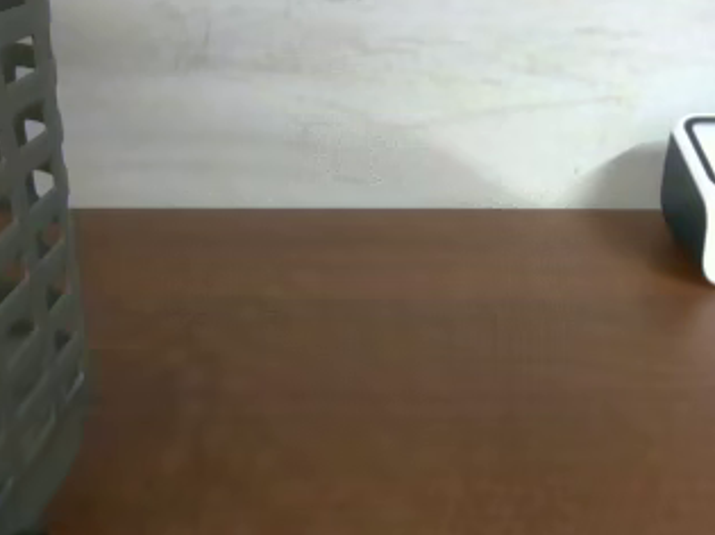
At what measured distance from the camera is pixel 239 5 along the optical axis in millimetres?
577

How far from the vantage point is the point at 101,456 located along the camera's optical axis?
0.375 metres

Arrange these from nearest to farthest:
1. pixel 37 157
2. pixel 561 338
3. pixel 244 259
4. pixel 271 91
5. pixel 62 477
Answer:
pixel 37 157, pixel 62 477, pixel 561 338, pixel 244 259, pixel 271 91

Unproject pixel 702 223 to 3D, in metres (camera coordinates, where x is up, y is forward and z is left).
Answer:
(0.031, 0.490, -0.239)

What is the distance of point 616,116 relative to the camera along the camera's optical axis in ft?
1.932

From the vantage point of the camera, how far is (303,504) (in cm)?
33.8

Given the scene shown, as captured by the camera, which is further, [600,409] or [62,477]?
[600,409]

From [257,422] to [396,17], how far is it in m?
0.336

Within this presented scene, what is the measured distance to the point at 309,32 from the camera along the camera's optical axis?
582 millimetres

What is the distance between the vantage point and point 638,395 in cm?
39.7

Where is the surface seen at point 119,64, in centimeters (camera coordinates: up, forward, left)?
(15.8, 60.6, 18.4)

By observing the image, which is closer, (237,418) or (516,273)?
(237,418)

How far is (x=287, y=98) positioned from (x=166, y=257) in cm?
15.9

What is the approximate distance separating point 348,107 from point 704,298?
12.25 inches

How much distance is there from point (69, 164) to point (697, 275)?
0.514m

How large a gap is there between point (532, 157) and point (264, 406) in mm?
331

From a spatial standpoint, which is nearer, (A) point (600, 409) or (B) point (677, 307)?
(A) point (600, 409)

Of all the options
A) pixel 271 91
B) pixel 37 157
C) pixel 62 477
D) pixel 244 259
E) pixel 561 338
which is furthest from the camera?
pixel 271 91

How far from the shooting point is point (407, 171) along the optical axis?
0.626 meters

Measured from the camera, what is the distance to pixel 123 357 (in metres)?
0.453

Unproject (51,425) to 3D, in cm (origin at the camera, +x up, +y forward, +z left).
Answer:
(-6.8, 32.5, 13.0)

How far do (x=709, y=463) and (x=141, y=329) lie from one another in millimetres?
343

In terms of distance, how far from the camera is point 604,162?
1.990 ft
